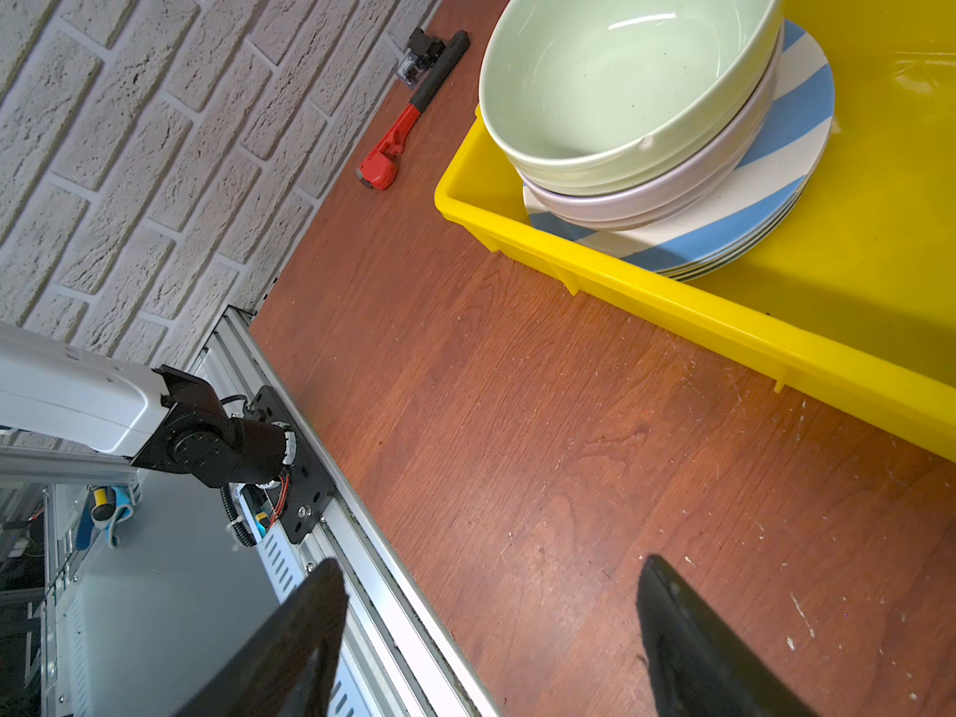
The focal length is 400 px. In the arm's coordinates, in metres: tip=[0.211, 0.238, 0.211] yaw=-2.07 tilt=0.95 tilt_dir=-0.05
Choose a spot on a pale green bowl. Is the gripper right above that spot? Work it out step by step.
Pale green bowl: pixel (614, 83)
Spot straight below the gripper: (649, 532)
Gap right in the picture ≈ 0.029 m (as if seen from straight overhead; perspective puts the point's pixel left of the landing spot)
Gap up in the picture ≈ 0.260 m
Picture right, in the arm's axes = (cos(yaw), sin(yaw)) = (cos(-2.07), sin(-2.07)) = (-0.479, -0.878)
Picture up, in the arm's axes = (-sin(yaw), cos(yaw)) = (0.878, -0.479)
Move = gap right · picture right + gap up · picture up = 0.029 · (-0.479, -0.878) + 0.260 · (0.878, -0.479) = (0.214, -0.150) m
New position = tip + move = (0.211, 0.238) + (0.214, -0.150) = (0.425, 0.088) m
Length of the move = √(0.214² + (-0.150)²) = 0.261 m
Lined up (within 0.02 m)? 0.261 ≥ 0.02, so no
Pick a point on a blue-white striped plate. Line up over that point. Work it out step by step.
Blue-white striped plate: pixel (698, 240)
Spot straight below the gripper: (649, 532)
Gap right in the picture ≈ 0.060 m
Gap up in the picture ≈ 0.162 m
Picture right, in the arm's axes = (cos(yaw), sin(yaw)) = (cos(-2.07), sin(-2.07)) = (-0.479, -0.878)
Picture up, in the arm's axes = (-sin(yaw), cos(yaw)) = (0.878, -0.479)
Move = gap right · picture right + gap up · picture up = 0.060 · (-0.479, -0.878) + 0.162 · (0.878, -0.479) = (0.113, -0.130) m
New position = tip + move = (0.211, 0.238) + (0.113, -0.130) = (0.324, 0.108) m
Length of the move = √(0.113² + (-0.130)²) = 0.172 m
Lined up already (within 0.02 m)? 0.172 ≥ 0.02, so no
